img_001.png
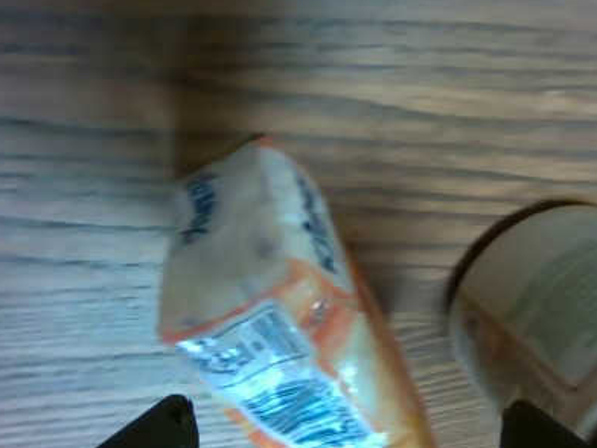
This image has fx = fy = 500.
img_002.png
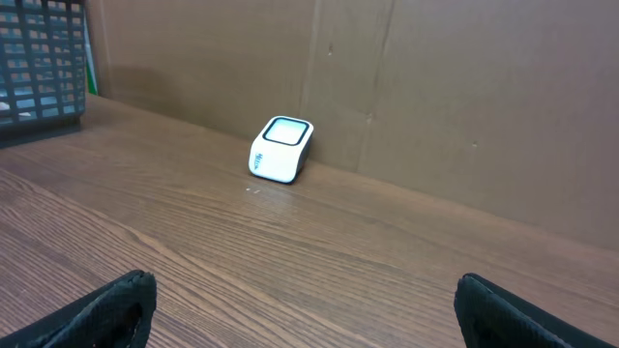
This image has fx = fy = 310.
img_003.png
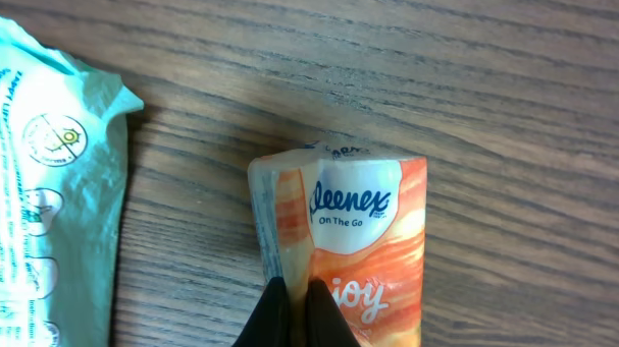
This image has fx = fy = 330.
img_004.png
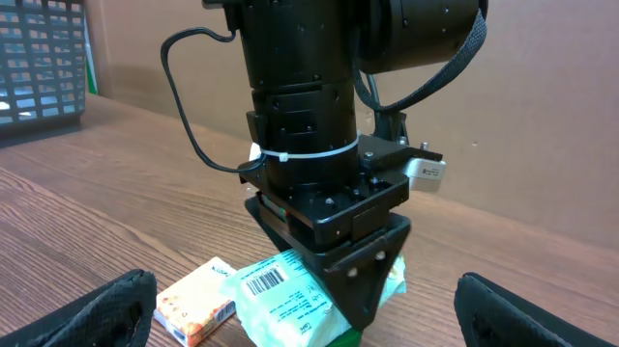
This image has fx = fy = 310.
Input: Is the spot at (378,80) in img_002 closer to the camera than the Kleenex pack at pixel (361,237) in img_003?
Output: no
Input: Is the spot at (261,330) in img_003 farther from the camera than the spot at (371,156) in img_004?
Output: no
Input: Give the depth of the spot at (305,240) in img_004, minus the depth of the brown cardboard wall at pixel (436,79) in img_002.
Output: -0.374m
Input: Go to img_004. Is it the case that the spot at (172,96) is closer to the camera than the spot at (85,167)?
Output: no
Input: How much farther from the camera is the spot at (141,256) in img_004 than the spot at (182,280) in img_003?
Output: 0.233m
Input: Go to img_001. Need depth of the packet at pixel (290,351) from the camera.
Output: 0.080m
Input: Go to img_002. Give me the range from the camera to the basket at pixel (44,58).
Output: 0.545m
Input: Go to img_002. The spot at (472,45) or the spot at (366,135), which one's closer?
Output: the spot at (472,45)
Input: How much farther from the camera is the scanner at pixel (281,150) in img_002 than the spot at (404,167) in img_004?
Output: 0.342m
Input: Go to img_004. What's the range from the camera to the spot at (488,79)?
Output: 0.505m
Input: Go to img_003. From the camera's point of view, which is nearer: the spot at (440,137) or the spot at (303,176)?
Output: the spot at (303,176)
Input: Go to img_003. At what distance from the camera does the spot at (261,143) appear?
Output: 0.115m
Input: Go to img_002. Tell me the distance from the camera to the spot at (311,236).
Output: 0.432m
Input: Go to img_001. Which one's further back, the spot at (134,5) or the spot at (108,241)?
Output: the spot at (108,241)
